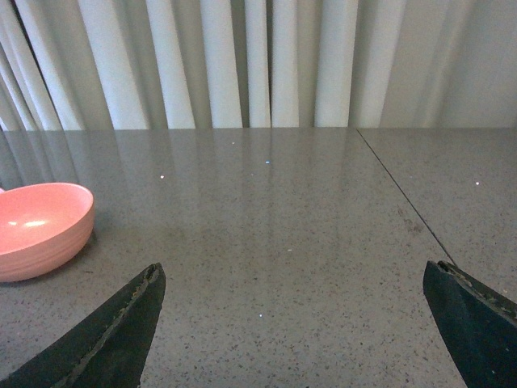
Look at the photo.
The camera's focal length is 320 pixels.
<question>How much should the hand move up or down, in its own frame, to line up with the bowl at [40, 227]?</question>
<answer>156 mm down</answer>
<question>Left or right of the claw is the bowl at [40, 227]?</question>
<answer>left</answer>
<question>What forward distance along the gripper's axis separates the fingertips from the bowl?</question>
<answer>approximately 241 mm</answer>
